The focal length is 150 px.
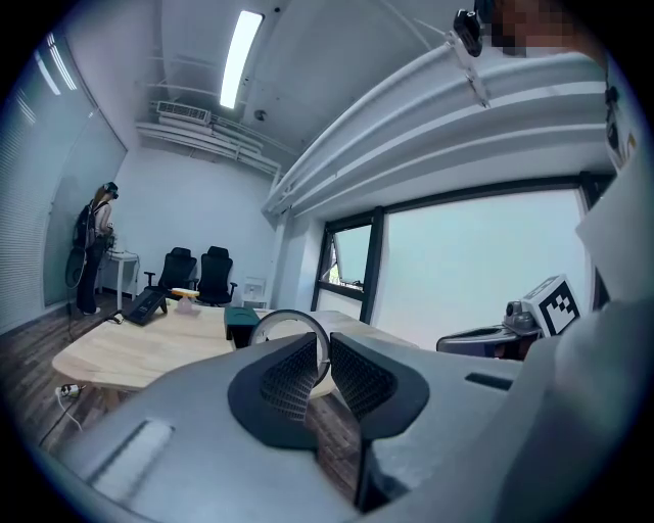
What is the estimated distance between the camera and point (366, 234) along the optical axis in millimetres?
1803

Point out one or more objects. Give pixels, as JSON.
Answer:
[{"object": "small hoop-shaped ring", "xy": [288, 315]}]

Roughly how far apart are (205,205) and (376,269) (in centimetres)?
287.6

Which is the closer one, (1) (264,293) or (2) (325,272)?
(2) (325,272)

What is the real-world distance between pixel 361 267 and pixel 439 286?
3.436 feet

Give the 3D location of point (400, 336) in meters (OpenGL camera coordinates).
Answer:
(0.635, -0.673, -1.179)

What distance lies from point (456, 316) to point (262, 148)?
11.275ft

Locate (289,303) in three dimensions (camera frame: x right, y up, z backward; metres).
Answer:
(-0.552, -0.672, -2.219)

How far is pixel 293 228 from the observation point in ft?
8.863

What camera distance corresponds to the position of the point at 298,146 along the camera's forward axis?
2.492m

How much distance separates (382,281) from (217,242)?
104.86 inches

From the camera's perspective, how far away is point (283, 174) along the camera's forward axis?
267.3 cm

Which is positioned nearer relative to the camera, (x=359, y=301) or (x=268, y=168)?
(x=359, y=301)

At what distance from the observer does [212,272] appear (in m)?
2.198

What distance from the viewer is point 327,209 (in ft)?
6.012

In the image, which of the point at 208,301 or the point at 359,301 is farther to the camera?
the point at 208,301

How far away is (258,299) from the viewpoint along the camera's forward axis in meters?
2.425

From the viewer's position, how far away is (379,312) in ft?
4.586
